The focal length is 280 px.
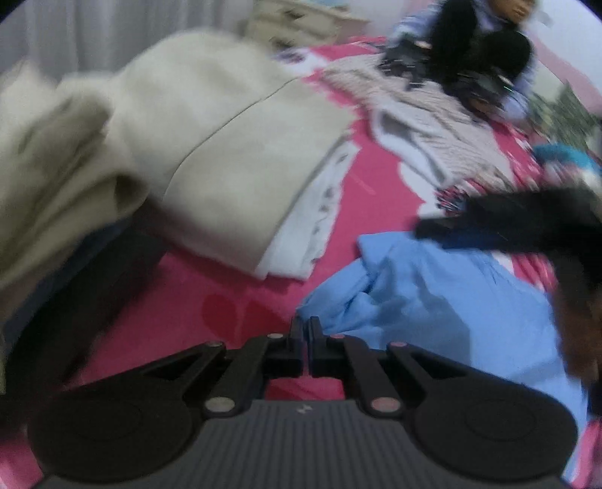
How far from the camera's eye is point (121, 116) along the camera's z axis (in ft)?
0.60

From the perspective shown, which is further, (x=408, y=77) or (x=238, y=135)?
(x=408, y=77)

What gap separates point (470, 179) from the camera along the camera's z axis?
438mm

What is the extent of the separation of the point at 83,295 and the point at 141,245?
58 millimetres

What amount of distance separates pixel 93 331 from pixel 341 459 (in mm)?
201

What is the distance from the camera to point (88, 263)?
0.509ft

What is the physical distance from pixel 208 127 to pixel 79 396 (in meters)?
0.20

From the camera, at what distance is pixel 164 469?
3.8 centimetres

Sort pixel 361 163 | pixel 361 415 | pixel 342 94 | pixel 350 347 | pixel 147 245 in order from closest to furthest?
pixel 361 415, pixel 350 347, pixel 147 245, pixel 361 163, pixel 342 94

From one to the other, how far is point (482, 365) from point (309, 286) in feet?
0.72

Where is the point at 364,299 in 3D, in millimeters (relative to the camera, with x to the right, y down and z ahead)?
(56, 38, 249)

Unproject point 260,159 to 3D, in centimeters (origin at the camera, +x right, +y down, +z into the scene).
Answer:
(-3.2, -7.7, 21.2)

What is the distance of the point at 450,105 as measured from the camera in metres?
0.58

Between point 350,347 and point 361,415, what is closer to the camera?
point 361,415

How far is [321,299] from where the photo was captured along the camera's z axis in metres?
0.24

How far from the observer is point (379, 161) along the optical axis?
39.1 cm

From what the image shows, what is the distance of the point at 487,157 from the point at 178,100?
56.7cm

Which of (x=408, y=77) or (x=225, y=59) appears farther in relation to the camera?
(x=408, y=77)

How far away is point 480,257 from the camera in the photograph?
0.34 m

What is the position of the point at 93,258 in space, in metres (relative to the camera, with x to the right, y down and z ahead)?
(-0.145, 0.001, 0.157)

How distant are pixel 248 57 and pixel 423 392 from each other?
34.6 centimetres

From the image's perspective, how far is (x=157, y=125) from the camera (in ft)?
0.60

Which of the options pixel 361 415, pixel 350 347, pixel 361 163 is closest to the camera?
pixel 361 415
